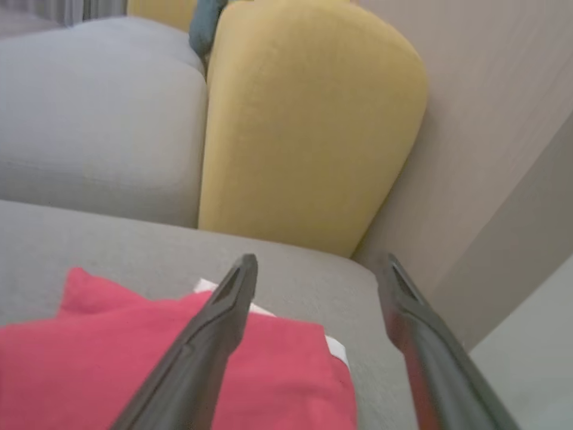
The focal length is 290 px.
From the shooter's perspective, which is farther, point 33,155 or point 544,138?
point 33,155

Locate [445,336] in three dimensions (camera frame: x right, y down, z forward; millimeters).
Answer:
(39, 30, 67)

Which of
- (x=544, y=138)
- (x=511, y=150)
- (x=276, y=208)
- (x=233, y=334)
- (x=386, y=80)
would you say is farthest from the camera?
(x=276, y=208)

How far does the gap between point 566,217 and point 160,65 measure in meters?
1.240

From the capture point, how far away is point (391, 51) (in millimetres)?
412

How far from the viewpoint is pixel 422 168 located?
48.6 cm

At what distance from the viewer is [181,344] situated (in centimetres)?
7.2

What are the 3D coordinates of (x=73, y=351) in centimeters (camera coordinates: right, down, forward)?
(-10.4, 6.7, 14.5)

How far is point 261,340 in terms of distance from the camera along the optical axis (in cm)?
18.3

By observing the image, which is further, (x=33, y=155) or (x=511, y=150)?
(x=33, y=155)

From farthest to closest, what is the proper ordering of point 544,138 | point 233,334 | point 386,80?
1. point 386,80
2. point 544,138
3. point 233,334

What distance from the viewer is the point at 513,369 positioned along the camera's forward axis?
1.556 feet

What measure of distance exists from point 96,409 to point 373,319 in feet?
0.989

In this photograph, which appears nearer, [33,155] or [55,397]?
[55,397]

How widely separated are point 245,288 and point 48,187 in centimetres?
49.0

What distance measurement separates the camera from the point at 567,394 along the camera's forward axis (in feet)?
1.284

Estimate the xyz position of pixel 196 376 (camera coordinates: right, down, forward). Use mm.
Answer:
(-20, 37, 65)

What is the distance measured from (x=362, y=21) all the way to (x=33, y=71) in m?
0.667

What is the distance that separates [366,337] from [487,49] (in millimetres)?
433

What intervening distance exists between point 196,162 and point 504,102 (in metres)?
0.546

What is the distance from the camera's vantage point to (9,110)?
0.498m

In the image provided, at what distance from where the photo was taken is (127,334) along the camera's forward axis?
0.507 ft

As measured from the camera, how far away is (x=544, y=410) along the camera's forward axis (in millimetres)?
415
